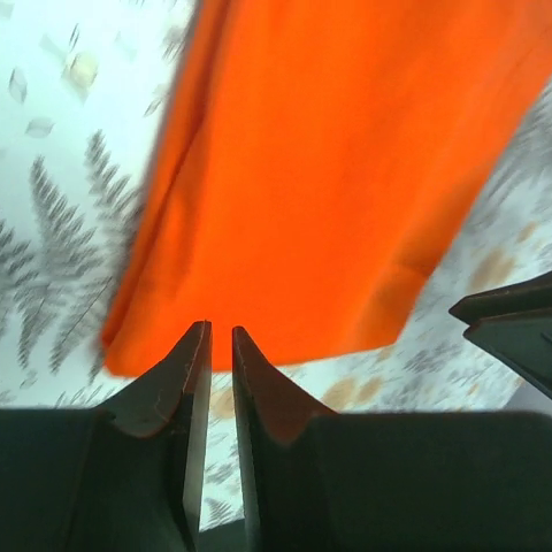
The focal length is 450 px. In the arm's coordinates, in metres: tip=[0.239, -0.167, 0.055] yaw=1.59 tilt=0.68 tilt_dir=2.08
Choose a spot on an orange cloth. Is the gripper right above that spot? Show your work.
Orange cloth: pixel (337, 132)
Going straight down, the gripper lands at: (171, 291)
Gap right in the image: about 0.079 m
Gap up in the image: about 0.046 m
Image right, in the arm's axes = (cos(yaw), sin(yaw)) = (cos(1.59), sin(1.59)) = (-0.019, 1.000)
Image up, in the arm's axes = (-sin(yaw), cos(yaw)) = (-1.000, -0.019)
Move = gap right * image right + gap up * image up = 0.079 * (-0.019, 1.000) + 0.046 * (-1.000, -0.019) = (-0.048, 0.078) m
Target = tip + move = (0.239, -0.167) + (-0.048, 0.078) = (0.191, -0.089) m
Distance to move = sqrt((-0.048)^2 + 0.078^2) = 0.092 m
Lined up (within 0.02 m)? 0.092 >= 0.02, so no
